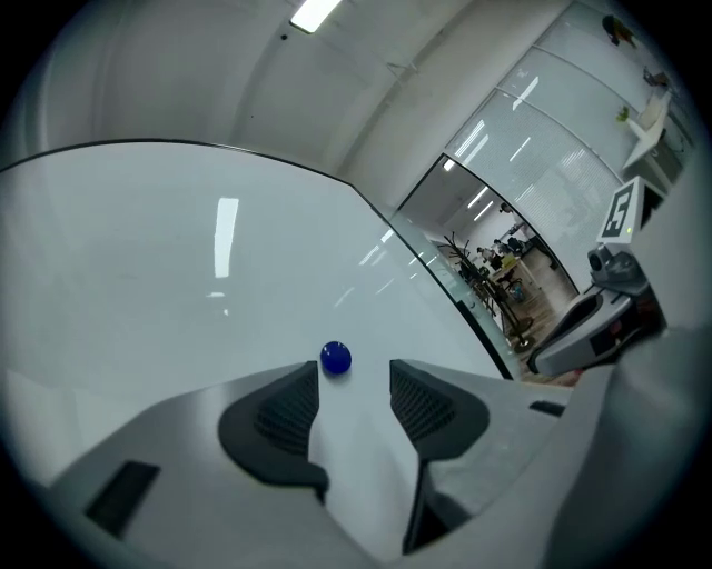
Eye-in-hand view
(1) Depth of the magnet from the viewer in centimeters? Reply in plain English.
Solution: The scene depth at the magnet is 13.7cm.
